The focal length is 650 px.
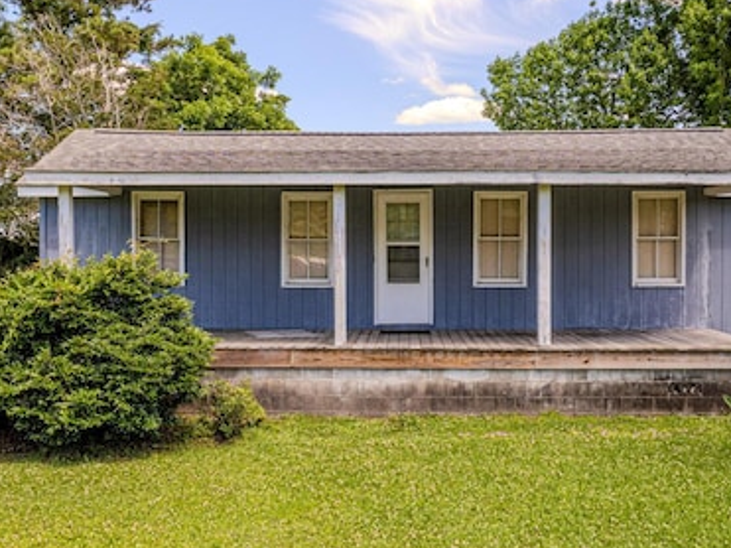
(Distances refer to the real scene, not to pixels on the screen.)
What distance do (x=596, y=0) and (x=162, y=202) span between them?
17956 millimetres

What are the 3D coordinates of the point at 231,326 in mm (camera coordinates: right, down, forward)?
(-1925, 748, 9379)

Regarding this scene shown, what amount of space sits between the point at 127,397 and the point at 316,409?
7.39 feet

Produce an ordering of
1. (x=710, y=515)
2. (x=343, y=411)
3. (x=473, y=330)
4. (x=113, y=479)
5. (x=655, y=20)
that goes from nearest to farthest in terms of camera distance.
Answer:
(x=710, y=515), (x=113, y=479), (x=343, y=411), (x=473, y=330), (x=655, y=20)

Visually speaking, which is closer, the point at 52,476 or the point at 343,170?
the point at 52,476

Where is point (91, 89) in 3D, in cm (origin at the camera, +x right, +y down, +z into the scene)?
(-798, -538, 1892)

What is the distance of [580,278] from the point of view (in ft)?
30.3

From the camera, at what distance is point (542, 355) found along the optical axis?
292 inches

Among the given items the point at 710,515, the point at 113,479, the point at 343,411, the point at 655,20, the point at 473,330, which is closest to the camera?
the point at 710,515

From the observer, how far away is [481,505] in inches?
188

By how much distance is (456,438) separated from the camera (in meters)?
6.48

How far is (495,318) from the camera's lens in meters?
9.26

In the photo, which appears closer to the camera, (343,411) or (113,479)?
(113,479)

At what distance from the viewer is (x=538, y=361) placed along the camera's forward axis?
290 inches

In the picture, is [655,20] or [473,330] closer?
[473,330]

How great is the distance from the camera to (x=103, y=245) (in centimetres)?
940

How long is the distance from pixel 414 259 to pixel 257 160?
2592mm

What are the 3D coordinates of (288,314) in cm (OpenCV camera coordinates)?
(-110, 58, 938)

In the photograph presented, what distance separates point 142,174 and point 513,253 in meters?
5.08

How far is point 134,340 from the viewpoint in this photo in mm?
6097

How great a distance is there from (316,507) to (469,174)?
4352 mm

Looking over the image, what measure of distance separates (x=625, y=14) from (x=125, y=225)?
18263 mm

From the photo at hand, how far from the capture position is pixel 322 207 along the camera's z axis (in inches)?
368
